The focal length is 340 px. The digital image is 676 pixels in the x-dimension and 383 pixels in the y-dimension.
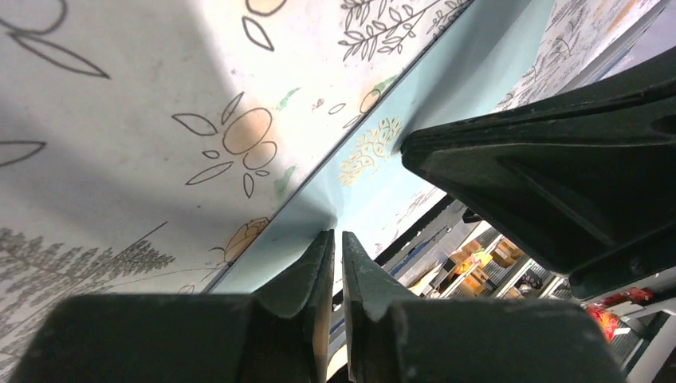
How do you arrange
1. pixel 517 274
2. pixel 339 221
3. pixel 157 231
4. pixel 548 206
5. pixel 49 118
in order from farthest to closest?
pixel 517 274 > pixel 339 221 > pixel 548 206 > pixel 157 231 > pixel 49 118

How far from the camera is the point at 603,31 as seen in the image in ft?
0.944

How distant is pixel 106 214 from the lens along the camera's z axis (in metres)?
0.065

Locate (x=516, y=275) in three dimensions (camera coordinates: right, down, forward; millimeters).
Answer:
(1971, 899, 3803)

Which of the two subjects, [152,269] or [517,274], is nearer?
[152,269]

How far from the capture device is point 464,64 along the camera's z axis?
132 millimetres

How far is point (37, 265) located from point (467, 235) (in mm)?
772

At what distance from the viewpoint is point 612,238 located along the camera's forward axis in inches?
4.55

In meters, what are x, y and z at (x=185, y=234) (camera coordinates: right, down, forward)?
(-0.039, 0.010, 0.086)

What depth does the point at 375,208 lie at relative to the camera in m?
0.177

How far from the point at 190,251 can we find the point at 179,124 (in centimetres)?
4.2

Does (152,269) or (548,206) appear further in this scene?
(548,206)

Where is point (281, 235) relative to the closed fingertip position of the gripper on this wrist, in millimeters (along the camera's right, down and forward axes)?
(-19, -4, -26)

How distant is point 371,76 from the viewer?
0.096m

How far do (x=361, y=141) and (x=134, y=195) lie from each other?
0.233 feet

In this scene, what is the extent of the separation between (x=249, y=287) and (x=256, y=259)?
0.018 m

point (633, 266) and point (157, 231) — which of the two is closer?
point (157, 231)

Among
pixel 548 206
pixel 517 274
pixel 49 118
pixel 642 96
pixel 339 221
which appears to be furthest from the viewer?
pixel 517 274

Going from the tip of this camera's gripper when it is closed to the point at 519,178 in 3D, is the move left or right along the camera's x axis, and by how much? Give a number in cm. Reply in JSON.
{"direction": "right", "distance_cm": 6.8}

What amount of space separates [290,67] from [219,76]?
0.65 inches

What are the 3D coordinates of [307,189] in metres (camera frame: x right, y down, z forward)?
(-0.011, -0.002, 0.113)

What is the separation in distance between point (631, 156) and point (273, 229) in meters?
0.116

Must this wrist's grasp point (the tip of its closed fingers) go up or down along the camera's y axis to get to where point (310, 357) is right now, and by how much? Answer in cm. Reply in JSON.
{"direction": "down", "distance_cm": 2.0}

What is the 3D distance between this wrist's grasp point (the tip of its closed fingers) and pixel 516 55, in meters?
0.126

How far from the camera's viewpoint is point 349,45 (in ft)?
0.266

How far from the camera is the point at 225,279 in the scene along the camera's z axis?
11.6 cm

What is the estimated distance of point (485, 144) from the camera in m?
0.120
